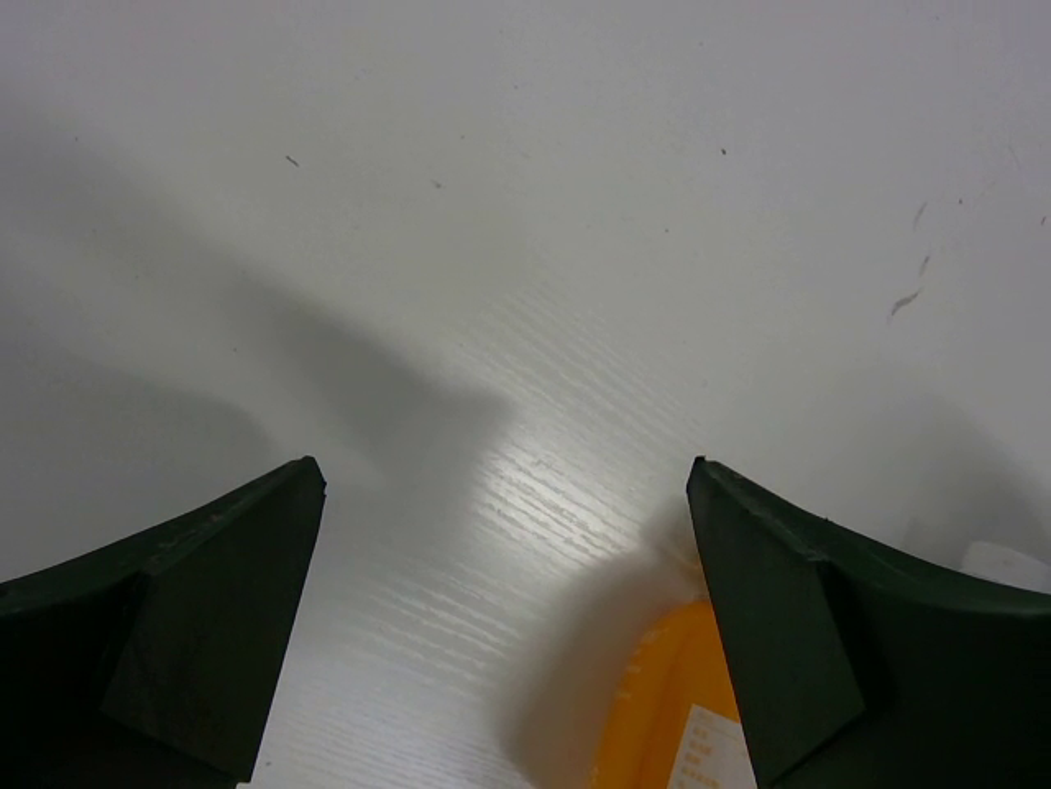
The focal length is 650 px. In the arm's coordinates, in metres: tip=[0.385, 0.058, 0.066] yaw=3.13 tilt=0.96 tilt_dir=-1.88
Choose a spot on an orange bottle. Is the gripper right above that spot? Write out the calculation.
Orange bottle: pixel (674, 735)
Going straight down, the gripper lands at: (438, 458)
Error right in the picture ≈ 0.056 m
Error up in the picture ≈ -0.078 m
Picture right, in the arm's axes = (cos(yaw), sin(yaw)) = (cos(3.13), sin(3.13)) = (-1.000, 0.012)
Picture up, in the arm's axes = (-sin(yaw), cos(yaw)) = (-0.012, -1.000)
Move = error right · picture right + error up · picture up = 0.056 · (-1.000, 0.012) + (-0.078) · (-0.012, -1.000) = (-0.055, 0.079) m
Goal = tip + move = (0.385, 0.058) + (-0.055, 0.079) = (0.330, 0.137) m
Length of the move = √((-0.055)² + 0.079²) = 0.096 m
Lined up (within 0.02 m)? 0.096 ≥ 0.02, so no
